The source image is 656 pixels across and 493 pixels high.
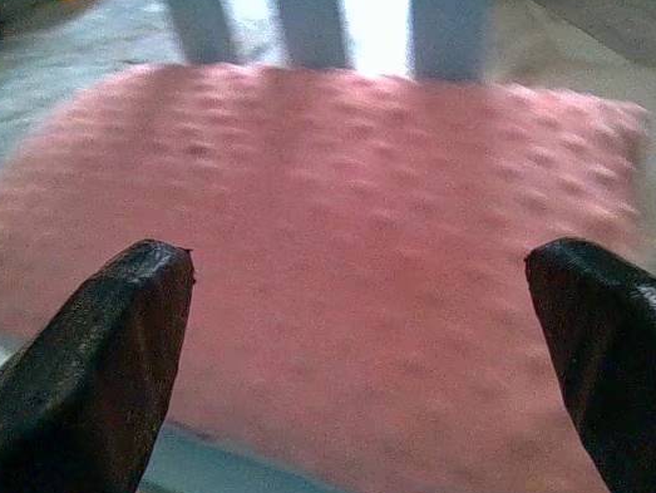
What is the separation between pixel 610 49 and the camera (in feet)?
2.607

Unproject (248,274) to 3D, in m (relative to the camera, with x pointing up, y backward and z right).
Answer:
(-0.011, -0.210, -0.032)

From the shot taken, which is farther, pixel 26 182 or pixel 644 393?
pixel 26 182

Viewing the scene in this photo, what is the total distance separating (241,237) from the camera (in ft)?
0.727

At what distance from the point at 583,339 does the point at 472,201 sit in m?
0.124

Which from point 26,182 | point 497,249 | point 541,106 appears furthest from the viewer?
point 26,182

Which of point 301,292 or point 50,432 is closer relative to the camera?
point 50,432

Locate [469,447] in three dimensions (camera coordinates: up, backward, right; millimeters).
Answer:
(-60, -154, 42)

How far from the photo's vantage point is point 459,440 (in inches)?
6.11

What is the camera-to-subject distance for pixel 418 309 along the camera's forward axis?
0.181 metres

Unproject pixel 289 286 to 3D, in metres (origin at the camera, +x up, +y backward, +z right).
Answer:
(-0.016, -0.201, -0.015)

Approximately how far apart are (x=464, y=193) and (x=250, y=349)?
4.11 inches

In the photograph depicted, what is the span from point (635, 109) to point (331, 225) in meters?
0.161

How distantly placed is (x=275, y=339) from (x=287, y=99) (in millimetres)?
144

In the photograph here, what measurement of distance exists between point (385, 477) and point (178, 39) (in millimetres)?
326

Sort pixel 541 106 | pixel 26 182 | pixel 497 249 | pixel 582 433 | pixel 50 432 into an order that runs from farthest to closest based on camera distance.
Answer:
pixel 26 182 > pixel 541 106 > pixel 497 249 > pixel 582 433 > pixel 50 432

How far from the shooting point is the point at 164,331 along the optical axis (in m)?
0.088

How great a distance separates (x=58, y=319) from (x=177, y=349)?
0.029 m

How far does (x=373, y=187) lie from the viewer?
8.60 inches

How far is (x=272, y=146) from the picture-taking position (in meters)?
0.252

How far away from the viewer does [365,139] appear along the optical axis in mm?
239

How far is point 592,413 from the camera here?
8.3 centimetres

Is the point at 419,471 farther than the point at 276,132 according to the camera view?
No
